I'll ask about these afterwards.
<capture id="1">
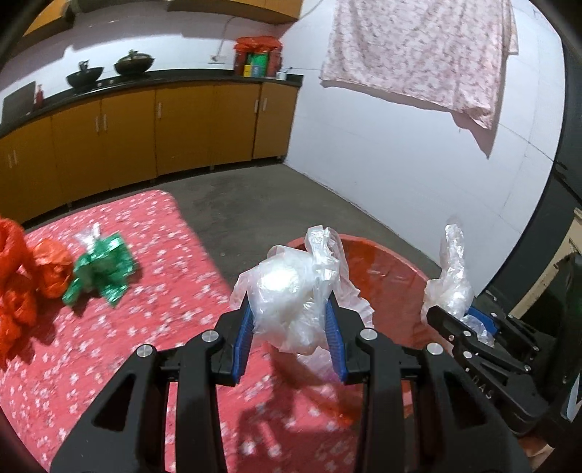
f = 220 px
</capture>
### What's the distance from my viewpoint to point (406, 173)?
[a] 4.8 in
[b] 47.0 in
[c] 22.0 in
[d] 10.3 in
[b]

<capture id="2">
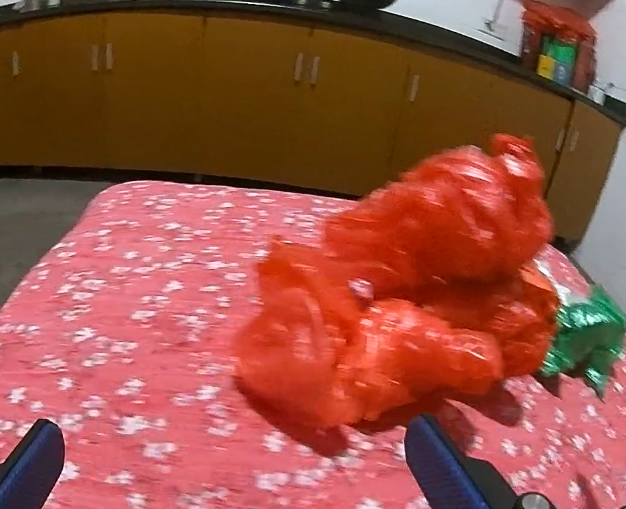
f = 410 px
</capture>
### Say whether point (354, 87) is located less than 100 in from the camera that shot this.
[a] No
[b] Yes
[b]

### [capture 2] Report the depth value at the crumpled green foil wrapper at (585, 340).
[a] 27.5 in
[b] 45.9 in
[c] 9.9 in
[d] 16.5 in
[c]

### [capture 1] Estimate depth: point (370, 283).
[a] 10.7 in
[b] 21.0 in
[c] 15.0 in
[c]

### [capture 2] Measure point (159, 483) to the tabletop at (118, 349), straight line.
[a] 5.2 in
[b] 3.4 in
[b]

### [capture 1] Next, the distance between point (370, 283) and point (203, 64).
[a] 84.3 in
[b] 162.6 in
[a]

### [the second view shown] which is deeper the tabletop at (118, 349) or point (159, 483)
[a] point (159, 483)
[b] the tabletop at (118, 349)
[b]

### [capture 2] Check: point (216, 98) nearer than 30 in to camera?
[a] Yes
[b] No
[b]

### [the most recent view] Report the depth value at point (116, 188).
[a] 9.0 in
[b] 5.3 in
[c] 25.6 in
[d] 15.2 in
[d]

